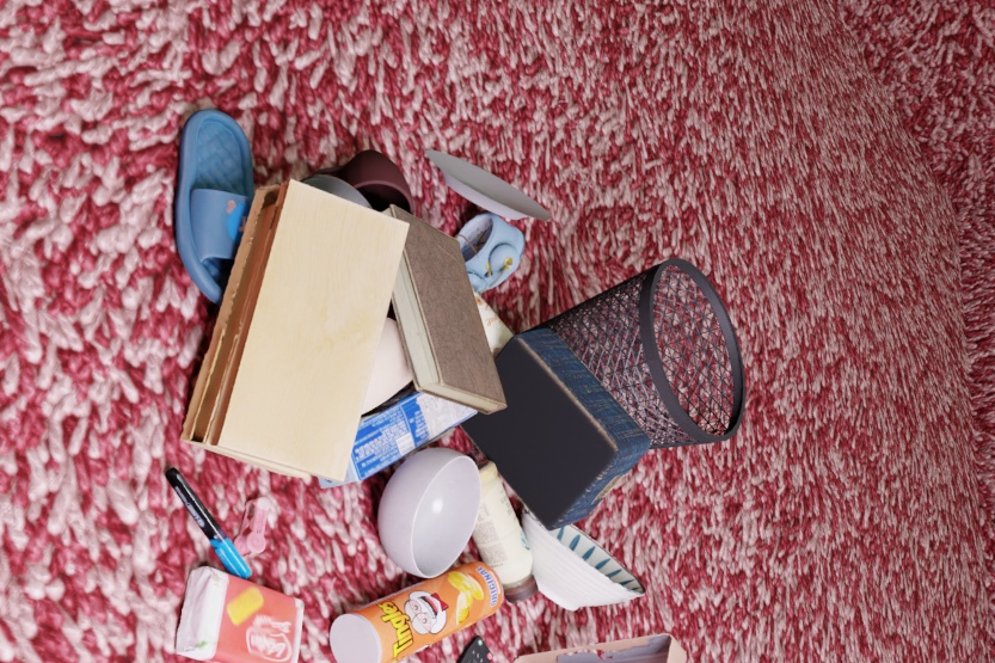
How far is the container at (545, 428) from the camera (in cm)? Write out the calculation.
Edges: (496, 356), (610, 484)
Physical size ≈ 19.3 cm
Size in pixels = √((610 − 496)² + (484 − 356)²) = 171 px
Focal length ≈ 1100 px
Depth = focal length × physical size ÷ size in pixels = 1100 × 19.3 ÷ 171 = 124.2 cm
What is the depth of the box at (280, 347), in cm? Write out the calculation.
Edges: (339, 198), (259, 467)
Physical size ≈ 25.6 cm
Size in pixels = √((339 − 259)² + (467 − 198)²) = 281 px
Depth = focal length × physical size ÷ size in pixels = 1100 × 25.6 ÷ 281 = 100.2 cm
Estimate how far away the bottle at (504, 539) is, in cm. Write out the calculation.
Edges: (479, 468), (532, 596)
Physical size ≈ 15.8 cm
Size in pixels = √((532 − 479)² + (596 − 468)²) = 139 px
Depth = focal length × physical size ÷ size in pixels = 1100 × 15.8 ÷ 139 = 125.0 cm
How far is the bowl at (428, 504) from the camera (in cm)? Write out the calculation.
Edges: (428, 448), (428, 578)
Physical size ≈ 13.6 cm
Size in pixels = 578 − 448 = 130 px
Depth = focal length × physical size ÷ size in pixels = 1100 × 13.6 ÷ 130 = 115.1 cm
